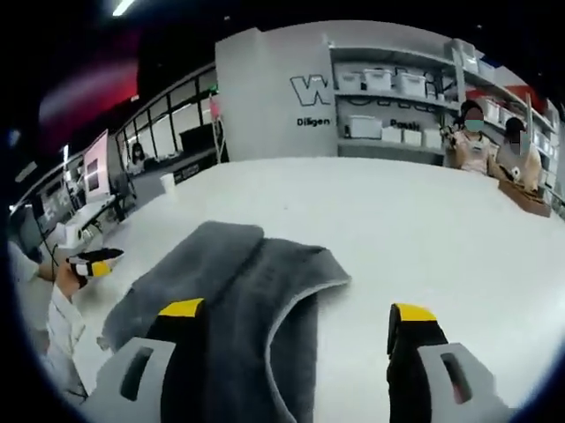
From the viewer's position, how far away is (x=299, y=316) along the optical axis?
20.4 centimetres

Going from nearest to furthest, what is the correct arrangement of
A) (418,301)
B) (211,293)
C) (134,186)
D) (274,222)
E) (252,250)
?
1. (418,301)
2. (211,293)
3. (252,250)
4. (274,222)
5. (134,186)

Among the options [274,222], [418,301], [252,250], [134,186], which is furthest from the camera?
[134,186]

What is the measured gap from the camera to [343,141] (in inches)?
74.23

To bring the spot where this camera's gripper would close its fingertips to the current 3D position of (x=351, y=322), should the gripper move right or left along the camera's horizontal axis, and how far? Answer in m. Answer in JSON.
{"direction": "right", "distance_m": 0.059}

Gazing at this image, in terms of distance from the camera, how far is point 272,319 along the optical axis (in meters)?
0.204

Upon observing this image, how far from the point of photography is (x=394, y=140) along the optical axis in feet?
5.810

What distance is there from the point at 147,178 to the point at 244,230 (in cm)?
253.3

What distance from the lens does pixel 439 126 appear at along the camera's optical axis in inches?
63.81

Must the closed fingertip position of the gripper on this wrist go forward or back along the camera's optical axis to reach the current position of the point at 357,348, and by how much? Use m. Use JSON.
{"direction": "forward", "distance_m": 0.034}

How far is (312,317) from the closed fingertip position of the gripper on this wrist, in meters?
0.098

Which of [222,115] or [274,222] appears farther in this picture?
[222,115]

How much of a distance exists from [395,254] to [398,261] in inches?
0.68

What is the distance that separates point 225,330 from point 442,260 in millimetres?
356

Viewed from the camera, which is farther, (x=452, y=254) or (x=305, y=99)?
(x=305, y=99)

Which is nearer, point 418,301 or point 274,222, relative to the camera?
point 418,301

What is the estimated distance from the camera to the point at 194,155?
225.1 centimetres

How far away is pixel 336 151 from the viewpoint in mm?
2453

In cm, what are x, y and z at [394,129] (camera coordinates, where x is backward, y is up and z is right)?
(-170.6, 101.1, 113.0)

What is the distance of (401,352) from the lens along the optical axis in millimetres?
55

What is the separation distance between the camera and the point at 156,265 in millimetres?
303

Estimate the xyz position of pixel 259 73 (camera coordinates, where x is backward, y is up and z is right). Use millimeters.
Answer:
(-2057, 2115, -497)

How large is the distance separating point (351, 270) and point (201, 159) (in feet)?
9.039

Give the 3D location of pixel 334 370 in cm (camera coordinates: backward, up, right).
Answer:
(-14.3, -15.6, 4.2)

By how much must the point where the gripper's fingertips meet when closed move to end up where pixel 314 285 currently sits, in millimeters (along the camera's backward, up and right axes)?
(-76, -19, 13)

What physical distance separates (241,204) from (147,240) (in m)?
0.297

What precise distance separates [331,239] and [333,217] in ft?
0.269
